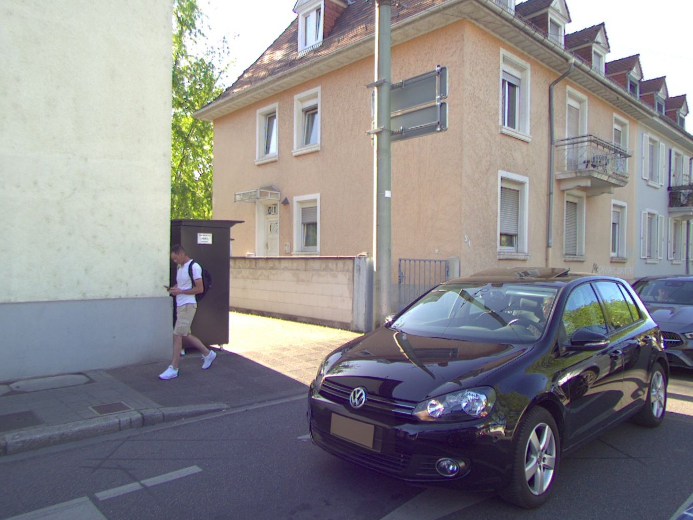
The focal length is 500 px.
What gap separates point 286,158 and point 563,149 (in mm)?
8748

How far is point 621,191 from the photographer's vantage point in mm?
20158

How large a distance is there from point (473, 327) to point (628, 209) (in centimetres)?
1845

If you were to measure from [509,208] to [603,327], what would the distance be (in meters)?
11.1

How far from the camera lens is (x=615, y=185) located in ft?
57.1

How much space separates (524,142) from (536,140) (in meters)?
0.80

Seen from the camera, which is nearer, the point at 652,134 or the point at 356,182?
the point at 356,182

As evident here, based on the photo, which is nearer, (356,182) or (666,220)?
(356,182)

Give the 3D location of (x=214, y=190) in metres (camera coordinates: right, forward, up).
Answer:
(-5.51, 20.49, 2.77)

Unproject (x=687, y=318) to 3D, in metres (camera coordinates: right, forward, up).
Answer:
(4.85, 7.74, -0.81)

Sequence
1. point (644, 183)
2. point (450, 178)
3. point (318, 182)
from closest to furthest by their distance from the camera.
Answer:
point (450, 178) < point (318, 182) < point (644, 183)

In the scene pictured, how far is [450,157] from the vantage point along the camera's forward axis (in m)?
12.7

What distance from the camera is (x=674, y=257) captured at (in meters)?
25.4

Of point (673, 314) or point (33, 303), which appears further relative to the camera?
point (673, 314)

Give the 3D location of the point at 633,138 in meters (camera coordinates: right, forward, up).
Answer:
(11.12, 20.94, 4.58)

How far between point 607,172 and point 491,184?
5.02m

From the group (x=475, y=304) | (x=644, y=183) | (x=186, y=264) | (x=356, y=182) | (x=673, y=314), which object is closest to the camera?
(x=475, y=304)

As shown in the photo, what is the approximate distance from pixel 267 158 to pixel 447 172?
7.45 meters

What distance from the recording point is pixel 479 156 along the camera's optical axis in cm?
1293

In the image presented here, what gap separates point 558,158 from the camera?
1617 centimetres

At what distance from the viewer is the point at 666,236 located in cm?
2421

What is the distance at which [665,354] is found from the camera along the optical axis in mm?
7672

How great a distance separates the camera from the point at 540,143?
15271mm
